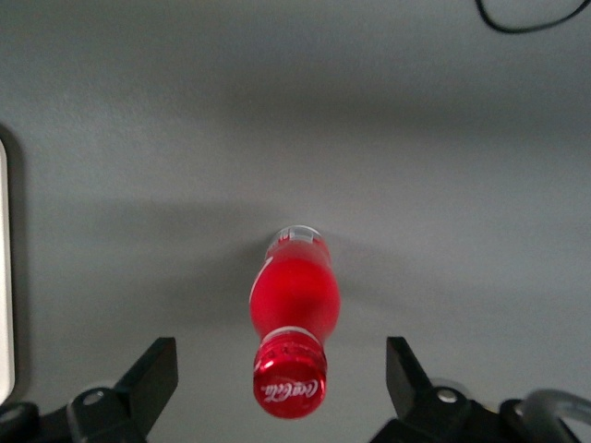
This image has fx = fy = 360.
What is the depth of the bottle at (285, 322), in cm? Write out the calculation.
True size ≈ 4.1 cm
Edges: (252, 322), (336, 322)
Apparent size = 336 - 252 = 84 px
Distance from the camera = focal length × true size / apparent size = 360 × 4.1 / 84 = 17.6 cm
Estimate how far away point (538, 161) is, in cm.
28.9
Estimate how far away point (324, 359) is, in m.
0.133
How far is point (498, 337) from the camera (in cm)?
31.2
